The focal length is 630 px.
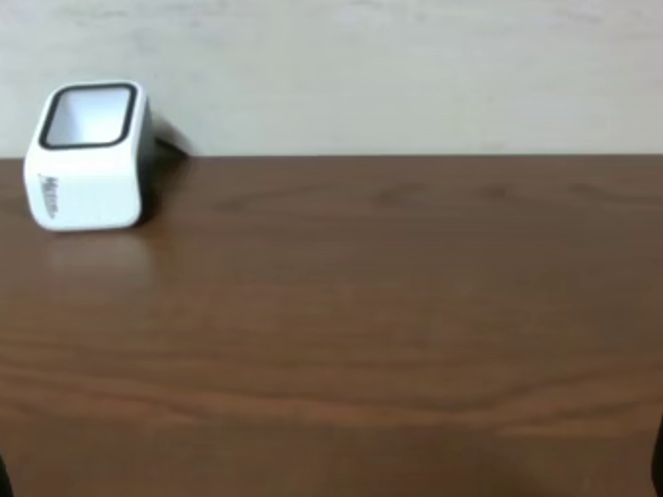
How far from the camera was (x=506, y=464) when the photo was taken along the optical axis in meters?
0.30

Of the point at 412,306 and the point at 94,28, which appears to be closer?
the point at 412,306

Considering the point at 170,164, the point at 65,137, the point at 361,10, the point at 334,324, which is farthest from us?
the point at 170,164

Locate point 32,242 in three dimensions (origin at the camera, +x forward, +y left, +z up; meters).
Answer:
(0.492, 0.237, 0.005)

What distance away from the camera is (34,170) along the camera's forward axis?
1.586 feet

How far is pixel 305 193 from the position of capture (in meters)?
0.55

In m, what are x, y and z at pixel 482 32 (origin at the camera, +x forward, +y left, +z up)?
(0.554, -0.131, 0.188)

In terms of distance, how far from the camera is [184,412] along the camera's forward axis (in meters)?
0.33

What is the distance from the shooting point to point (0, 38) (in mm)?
585

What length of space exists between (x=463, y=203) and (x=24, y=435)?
0.36 metres

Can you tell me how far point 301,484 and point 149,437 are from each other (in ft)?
0.28

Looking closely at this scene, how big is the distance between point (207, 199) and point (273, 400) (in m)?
0.26

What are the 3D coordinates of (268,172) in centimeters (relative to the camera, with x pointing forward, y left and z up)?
(59.4, 6.0, 7.1)

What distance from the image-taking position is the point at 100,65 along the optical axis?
591 millimetres

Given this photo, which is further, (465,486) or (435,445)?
(435,445)

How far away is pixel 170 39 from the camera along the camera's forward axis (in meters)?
0.57

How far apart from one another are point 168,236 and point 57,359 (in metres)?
0.15

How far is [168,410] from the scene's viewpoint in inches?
13.19

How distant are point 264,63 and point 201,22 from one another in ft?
0.21

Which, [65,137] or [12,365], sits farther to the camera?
[65,137]

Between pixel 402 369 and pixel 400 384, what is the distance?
1.3 cm

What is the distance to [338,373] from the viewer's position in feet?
1.17

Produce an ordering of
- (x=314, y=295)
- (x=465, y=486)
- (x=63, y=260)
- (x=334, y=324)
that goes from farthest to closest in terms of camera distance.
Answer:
(x=63, y=260) > (x=314, y=295) > (x=334, y=324) > (x=465, y=486)
